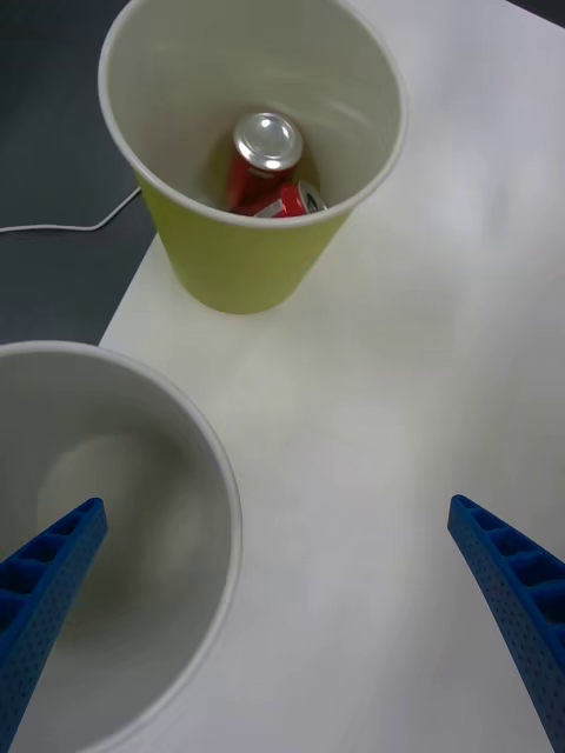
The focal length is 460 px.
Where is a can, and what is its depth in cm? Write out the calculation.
Position in the image: (264, 153)
Edges: (232, 158), (294, 166)
Size in pixels = √((294 - 232)² + (166 - 158)²) = 63 px
True size ≈ 5.6 cm
Depth = focal length · true size / size in pixels = 460 · 5.6 / 63 = 40.9 cm
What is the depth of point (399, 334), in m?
0.547
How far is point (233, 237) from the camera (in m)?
0.304
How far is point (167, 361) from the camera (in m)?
0.499
